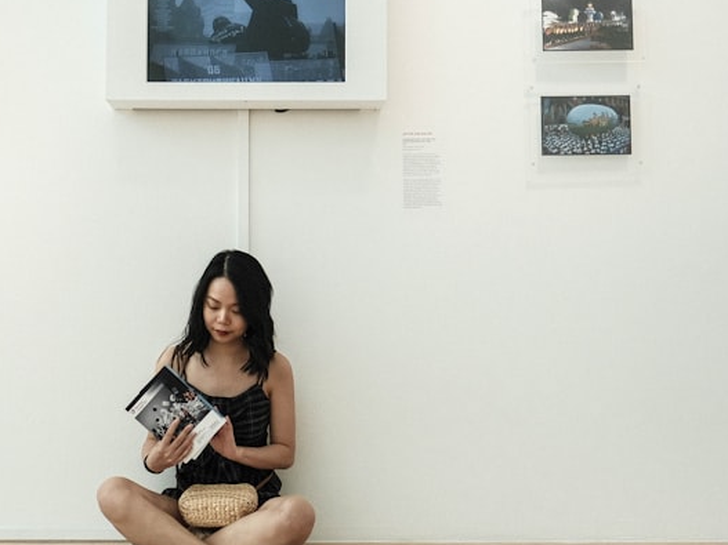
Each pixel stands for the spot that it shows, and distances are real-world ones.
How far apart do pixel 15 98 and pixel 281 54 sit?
0.90 m

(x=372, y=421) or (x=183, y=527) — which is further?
(x=372, y=421)

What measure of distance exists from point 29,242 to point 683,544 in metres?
2.35

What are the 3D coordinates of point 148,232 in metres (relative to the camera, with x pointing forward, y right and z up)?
(2.77, -0.72, 0.13)

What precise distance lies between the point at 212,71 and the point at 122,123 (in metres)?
0.37

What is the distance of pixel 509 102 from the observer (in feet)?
9.63

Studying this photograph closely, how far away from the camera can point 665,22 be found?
301 centimetres

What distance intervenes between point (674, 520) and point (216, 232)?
5.81 feet

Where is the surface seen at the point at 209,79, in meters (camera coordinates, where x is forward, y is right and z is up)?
(2.67, -0.49, 0.62)

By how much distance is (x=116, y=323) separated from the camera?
276 centimetres

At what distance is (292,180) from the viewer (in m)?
2.84

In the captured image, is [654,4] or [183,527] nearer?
[183,527]

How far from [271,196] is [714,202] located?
1470 mm

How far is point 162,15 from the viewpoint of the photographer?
2655mm

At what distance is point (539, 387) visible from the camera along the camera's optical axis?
2952 mm

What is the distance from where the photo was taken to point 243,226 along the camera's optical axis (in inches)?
110

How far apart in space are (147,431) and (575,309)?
4.82 feet

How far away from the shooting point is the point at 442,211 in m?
2.91

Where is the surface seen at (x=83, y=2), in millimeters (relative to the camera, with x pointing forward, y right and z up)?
(2747, -938, 910)

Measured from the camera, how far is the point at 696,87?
302 centimetres

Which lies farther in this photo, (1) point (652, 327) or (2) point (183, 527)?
(1) point (652, 327)
